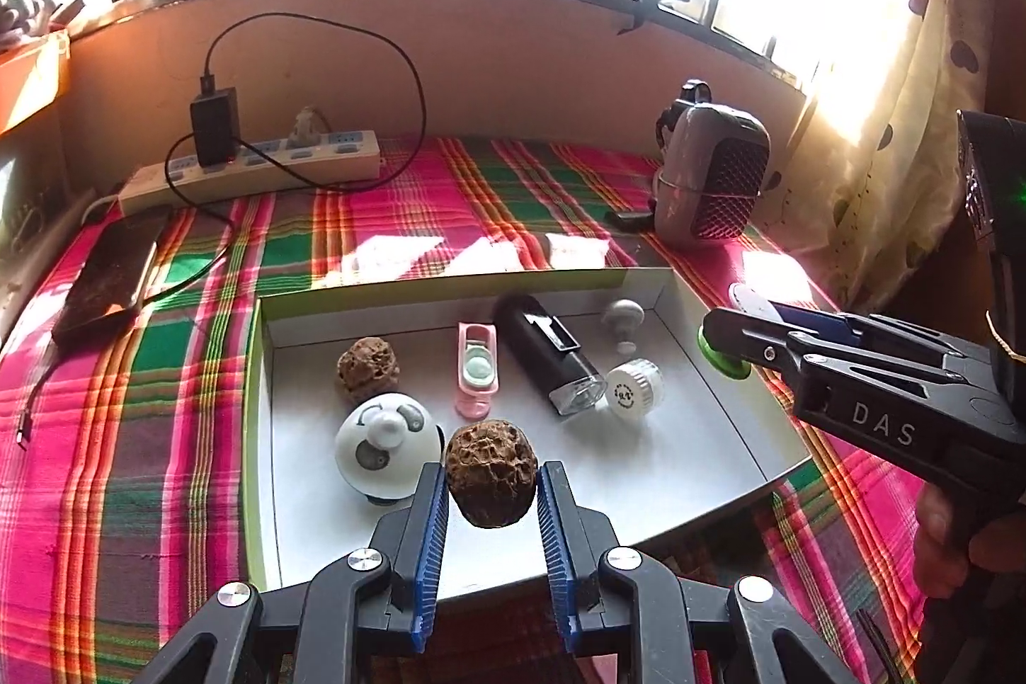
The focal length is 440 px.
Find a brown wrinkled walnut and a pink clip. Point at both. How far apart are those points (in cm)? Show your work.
Brown wrinkled walnut: pixel (488, 463), depth ~ 10.8 cm
Pink clip: pixel (476, 338), depth ~ 21.1 cm
Gap in the image plane ~ 3.8 cm
Depth gap = 21.1 - 10.8 = 10.3 cm
Distance = sqrt(gap in the image plane**2 + depth gap**2) = sqrt(3.8**2 + 10.3**2) = 11.0 cm
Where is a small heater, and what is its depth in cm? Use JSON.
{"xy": [716, 149], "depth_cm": 27.4}
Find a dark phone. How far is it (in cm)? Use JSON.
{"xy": [119, 277], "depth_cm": 21.0}
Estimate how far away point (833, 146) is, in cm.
48.6
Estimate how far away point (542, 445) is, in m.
0.195
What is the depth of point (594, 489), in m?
0.183
